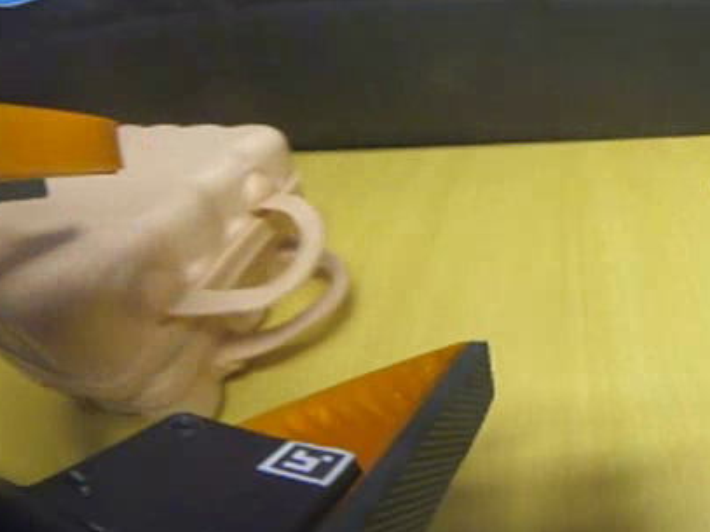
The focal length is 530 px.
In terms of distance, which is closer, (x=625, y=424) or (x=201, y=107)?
(x=625, y=424)

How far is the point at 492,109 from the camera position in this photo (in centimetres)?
55.4

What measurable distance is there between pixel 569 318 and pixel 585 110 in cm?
31.7

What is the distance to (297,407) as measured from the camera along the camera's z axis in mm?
124

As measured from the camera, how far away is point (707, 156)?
1.493ft

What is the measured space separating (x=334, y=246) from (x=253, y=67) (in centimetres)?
28.3

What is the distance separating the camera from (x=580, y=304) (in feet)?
1.14

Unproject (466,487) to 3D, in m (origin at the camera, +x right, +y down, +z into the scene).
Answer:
(0.043, 0.135, 0.257)

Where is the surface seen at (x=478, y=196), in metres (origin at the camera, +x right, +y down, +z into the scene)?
(0.123, -0.078, 0.502)

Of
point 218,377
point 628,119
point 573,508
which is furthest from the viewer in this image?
point 628,119

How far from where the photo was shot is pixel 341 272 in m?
0.42

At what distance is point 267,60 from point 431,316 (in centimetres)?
40.1

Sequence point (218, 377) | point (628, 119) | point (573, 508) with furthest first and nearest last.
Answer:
point (628, 119) → point (218, 377) → point (573, 508)

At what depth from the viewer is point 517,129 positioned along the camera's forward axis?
56.6 centimetres

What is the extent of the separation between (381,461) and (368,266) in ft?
1.18

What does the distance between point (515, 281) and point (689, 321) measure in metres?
0.14

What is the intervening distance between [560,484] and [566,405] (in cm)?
6.1

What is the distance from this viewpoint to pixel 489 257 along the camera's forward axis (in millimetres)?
422

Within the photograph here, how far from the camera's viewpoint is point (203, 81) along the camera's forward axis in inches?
24.95

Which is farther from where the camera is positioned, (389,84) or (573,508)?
(389,84)

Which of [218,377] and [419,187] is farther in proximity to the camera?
[419,187]

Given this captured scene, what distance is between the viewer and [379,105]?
59.2cm

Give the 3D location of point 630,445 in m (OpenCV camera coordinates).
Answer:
(0.134, 0.117, 0.243)
